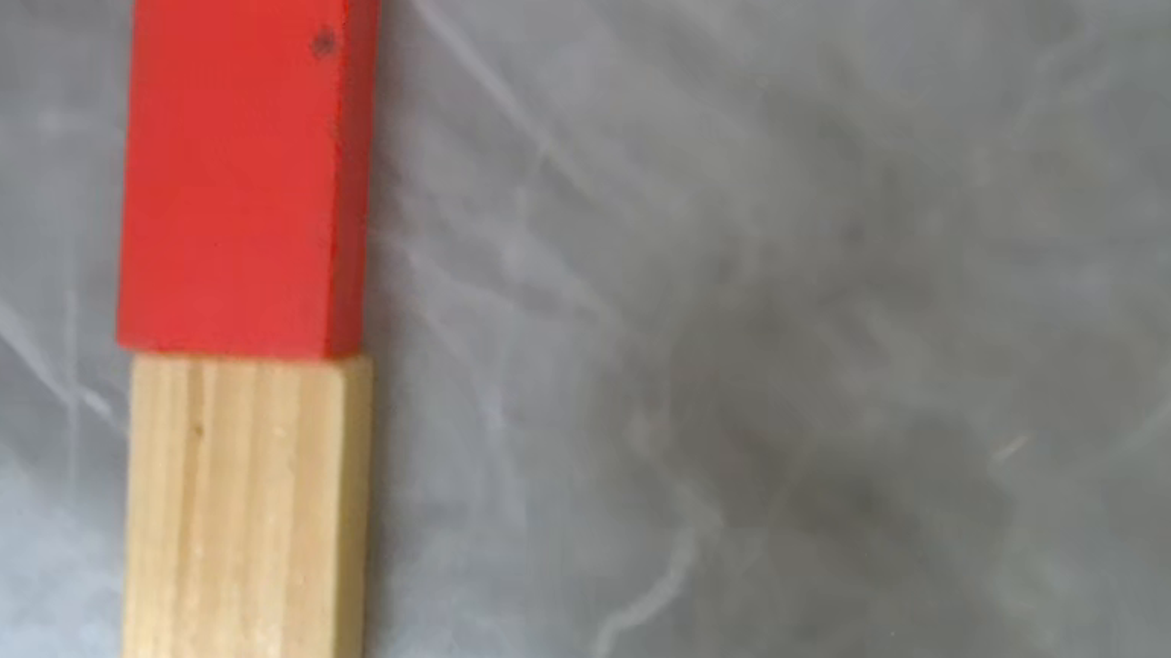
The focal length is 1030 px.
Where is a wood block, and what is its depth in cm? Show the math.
Pixel: (245, 435)
Opposite edges: (124, 602), (361, 612)
Span in pixels = sqrt((361 - 124)**2 + (612 - 602)**2) = 237 px
True span ~ 3.1 cm
Depth = focal length * true span / span in pixels = 1030 * 3.1 / 237 = 13.5 cm
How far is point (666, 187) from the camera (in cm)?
14.0
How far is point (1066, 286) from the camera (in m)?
0.13
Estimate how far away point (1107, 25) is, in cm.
13.3
